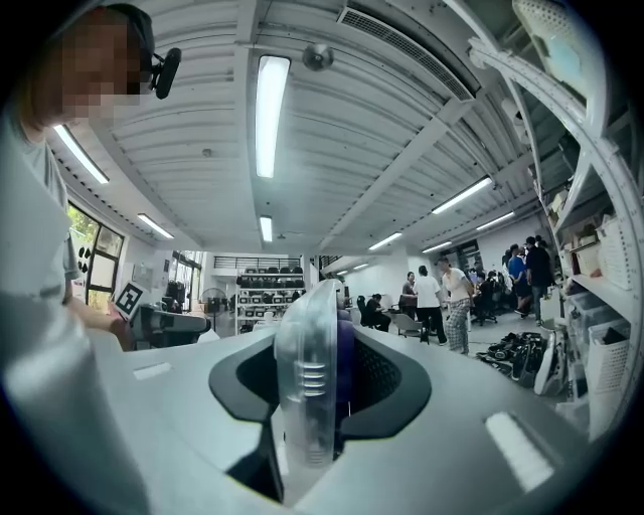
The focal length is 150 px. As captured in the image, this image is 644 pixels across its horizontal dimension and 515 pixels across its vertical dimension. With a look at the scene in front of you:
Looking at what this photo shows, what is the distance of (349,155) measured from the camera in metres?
1.805

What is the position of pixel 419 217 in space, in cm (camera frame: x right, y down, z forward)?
(252.9, -88.9, 353.4)

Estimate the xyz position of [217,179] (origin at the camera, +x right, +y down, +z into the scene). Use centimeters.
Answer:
(-161.7, -112.0, 195.3)

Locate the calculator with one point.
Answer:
(307, 382)

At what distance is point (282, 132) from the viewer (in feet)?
4.647

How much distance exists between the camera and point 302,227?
3.875m

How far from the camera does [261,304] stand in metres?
4.078

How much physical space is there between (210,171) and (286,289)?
11.436 feet

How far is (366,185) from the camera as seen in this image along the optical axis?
94.93 inches

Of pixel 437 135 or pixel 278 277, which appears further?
pixel 278 277

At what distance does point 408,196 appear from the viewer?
106.29 inches

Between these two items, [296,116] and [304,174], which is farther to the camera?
[304,174]

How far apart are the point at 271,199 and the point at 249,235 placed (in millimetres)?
1941

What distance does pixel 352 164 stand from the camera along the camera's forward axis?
195.8 cm

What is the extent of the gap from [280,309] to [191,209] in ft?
11.154

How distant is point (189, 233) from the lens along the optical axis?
133.41 inches

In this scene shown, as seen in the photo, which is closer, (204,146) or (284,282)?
(204,146)

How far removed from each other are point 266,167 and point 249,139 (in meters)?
0.368
